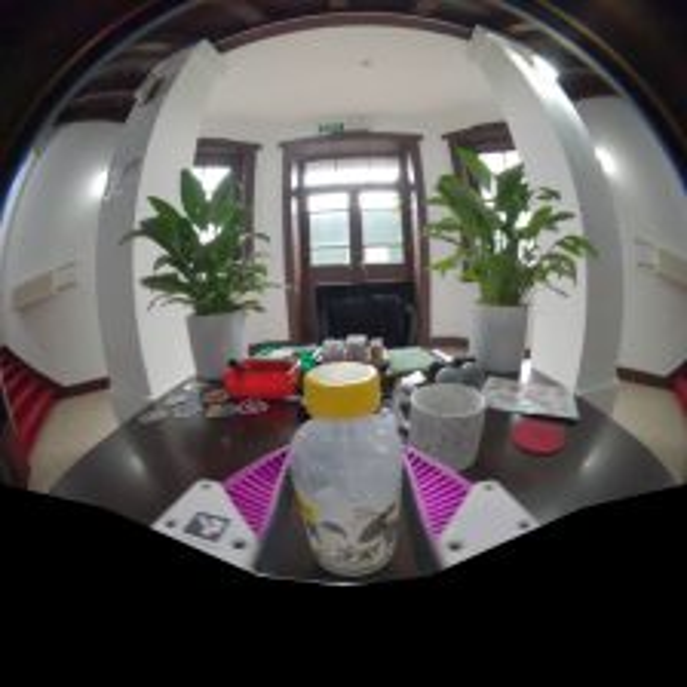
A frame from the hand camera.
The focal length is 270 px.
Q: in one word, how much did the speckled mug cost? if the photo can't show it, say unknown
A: unknown
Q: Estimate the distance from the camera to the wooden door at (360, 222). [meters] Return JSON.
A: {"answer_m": 3.38}
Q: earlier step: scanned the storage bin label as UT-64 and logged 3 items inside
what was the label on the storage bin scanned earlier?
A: the storage bin label was UT-64.
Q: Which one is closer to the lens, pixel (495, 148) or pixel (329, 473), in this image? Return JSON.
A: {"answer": "pixel (329, 473)"}
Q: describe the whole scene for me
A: a dark table in a white-walled room holds a bottle with a yellow lid, a speckled mug, a red container and various small items. two leafy plants in pale pots stand on either side, with dark-framed doors and windows behind. purple and white gripper fingers reach in from the bottom.
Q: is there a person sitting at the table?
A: no, nobody's there
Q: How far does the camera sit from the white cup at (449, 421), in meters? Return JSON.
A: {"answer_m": 0.25}
